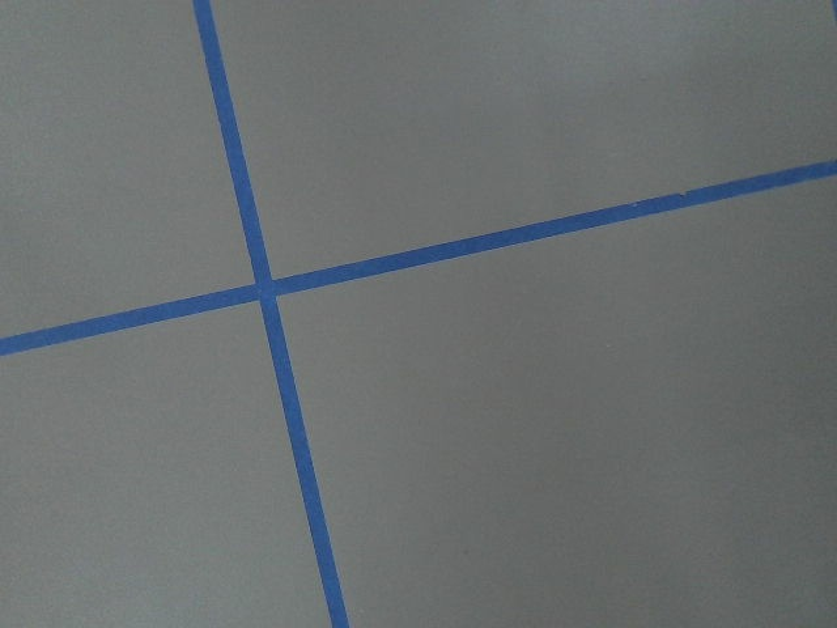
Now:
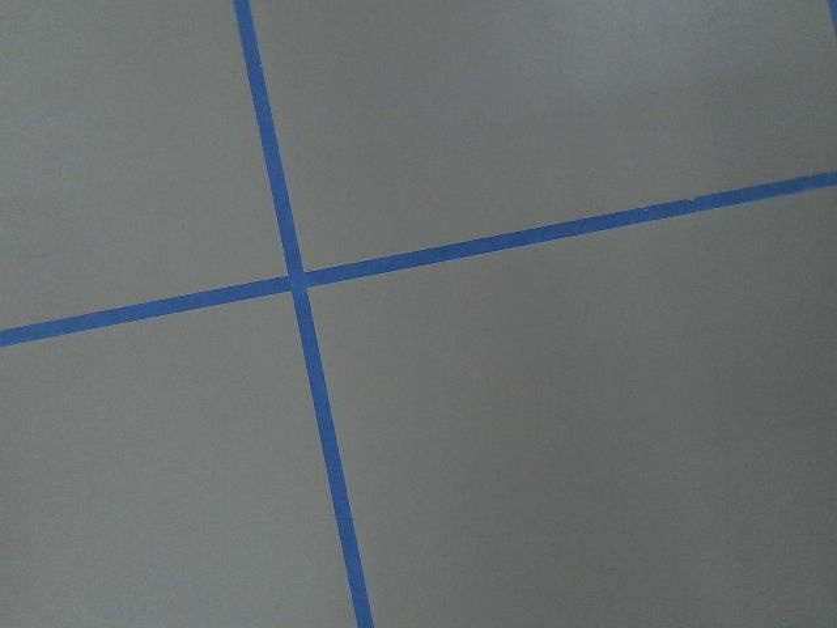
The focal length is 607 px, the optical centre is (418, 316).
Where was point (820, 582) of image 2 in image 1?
[820, 593]
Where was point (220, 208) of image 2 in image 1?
[181, 213]
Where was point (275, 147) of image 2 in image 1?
[238, 146]
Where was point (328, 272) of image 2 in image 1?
[298, 279]
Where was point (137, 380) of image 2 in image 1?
[98, 397]
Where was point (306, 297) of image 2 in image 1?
[275, 306]
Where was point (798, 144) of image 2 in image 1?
[796, 132]
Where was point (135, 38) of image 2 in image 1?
[85, 32]
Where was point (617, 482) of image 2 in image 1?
[608, 493]
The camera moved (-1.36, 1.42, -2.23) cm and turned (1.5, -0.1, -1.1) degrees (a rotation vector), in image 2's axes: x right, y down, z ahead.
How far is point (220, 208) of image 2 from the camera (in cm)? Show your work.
In image 1: (181, 213)
Lens distortion: small
Corrected for the turn = (181, 213) rotated by (-1.5, 0.1, 1.1) degrees = (185, 225)
Shift in x = 185 - 220 = -35 px
Pixels from centre = 185 - 418 = -233 px
Depth = (focal length * move right - pixels from centre * move ahead) / shift = (607 * (-1.36) - (-233) * (-2.23)) / (-35) = (-825.52 - 519.59) / (-35) = -1345.11 / (-35) = 38.4 cm
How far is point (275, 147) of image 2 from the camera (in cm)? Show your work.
In image 1: (238, 146)
Lens distortion: small
Corrected for the turn = (238, 146) rotated by (-1.5, 0.1, 1.1) degrees = (244, 160)
Shift in x = 244 - 275 = -31 px
Pixels from centre = 244 - 418 = -174 px
Depth = (focal length * move right - pixels from centre * move ahead) / shift = (607 * (-1.36) - (-174) * (-2.23)) / (-31) = (-825.52 - 388.02) / (-31) = -1213.54 / (-31) = 39.1 cm
